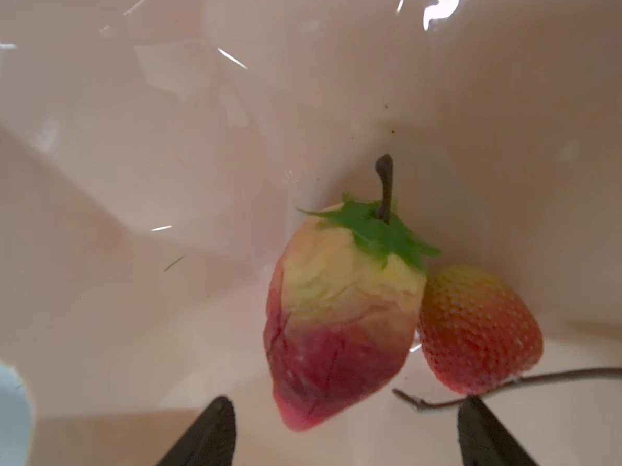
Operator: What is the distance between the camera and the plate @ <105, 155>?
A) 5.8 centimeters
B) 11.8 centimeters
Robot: B
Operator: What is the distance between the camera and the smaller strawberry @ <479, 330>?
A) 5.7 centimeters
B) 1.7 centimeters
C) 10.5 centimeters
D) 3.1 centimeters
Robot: C
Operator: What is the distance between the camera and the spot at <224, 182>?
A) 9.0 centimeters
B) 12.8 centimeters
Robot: B
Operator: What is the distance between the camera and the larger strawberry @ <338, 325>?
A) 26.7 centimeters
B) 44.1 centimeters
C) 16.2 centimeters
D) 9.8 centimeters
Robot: D
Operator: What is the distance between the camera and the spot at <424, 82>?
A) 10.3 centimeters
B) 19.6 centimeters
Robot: A
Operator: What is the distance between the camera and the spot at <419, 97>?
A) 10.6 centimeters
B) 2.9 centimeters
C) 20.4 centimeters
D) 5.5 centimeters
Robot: A
